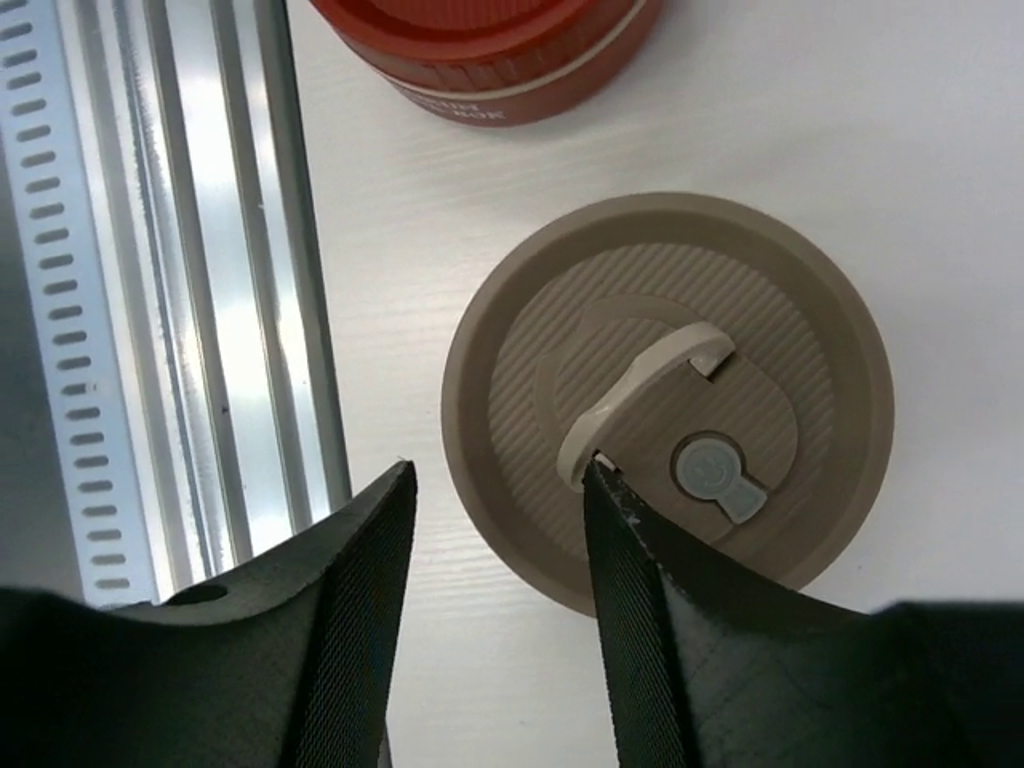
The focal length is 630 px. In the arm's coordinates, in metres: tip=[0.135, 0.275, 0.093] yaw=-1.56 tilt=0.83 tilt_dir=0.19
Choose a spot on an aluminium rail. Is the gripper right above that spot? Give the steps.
Aluminium rail: at (192, 288)
Spot straight below the gripper: (515, 456)
Error right in the picture ≈ -0.145 m
Error up in the picture ≈ 0.054 m
Picture right, in the arm's axes = (cos(yaw), sin(yaw)) = (cos(-1.56), sin(-1.56)) = (0.011, -1.000)
Picture up, in the arm's axes = (-sin(yaw), cos(yaw)) = (1.000, 0.011)
Move = error right · picture right + error up · picture up = -0.145 · (0.011, -1.000) + 0.054 · (1.000, 0.011) = (0.052, 0.146) m
New position = tip + move = (0.135, 0.275) + (0.052, 0.146) = (0.187, 0.421) m
Length of the move = √(0.052² + 0.146²) = 0.155 m
Lined up (within 0.02 m)? 0.155 ≥ 0.02, so no
